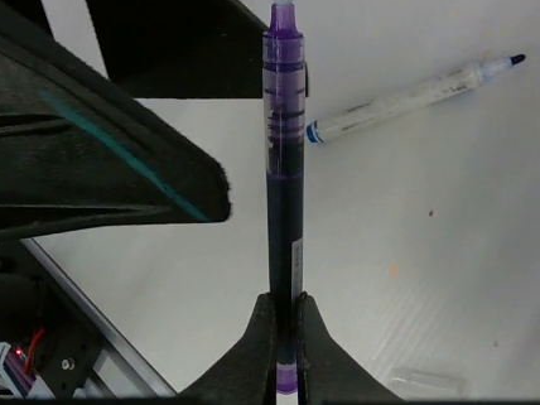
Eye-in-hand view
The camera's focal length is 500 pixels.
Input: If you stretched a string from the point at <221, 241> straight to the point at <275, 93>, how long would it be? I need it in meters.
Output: 0.267 m
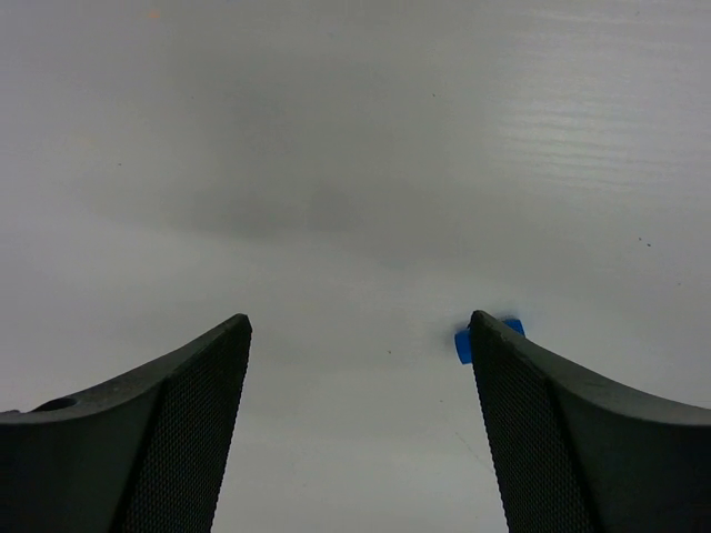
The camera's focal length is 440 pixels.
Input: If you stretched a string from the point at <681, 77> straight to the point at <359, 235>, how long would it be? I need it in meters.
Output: 0.128 m
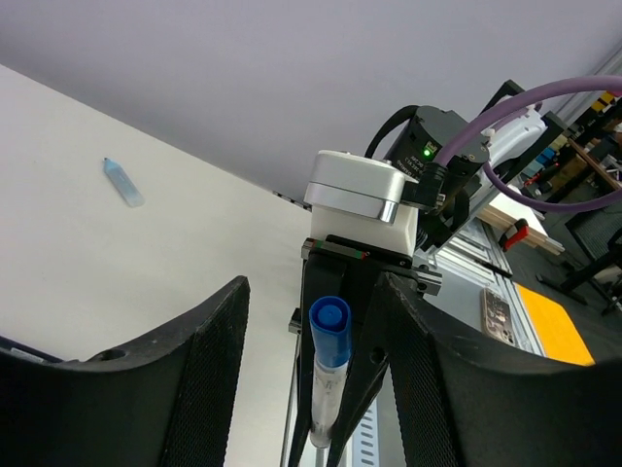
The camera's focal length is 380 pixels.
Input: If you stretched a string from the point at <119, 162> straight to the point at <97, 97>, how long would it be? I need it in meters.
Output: 0.212 m
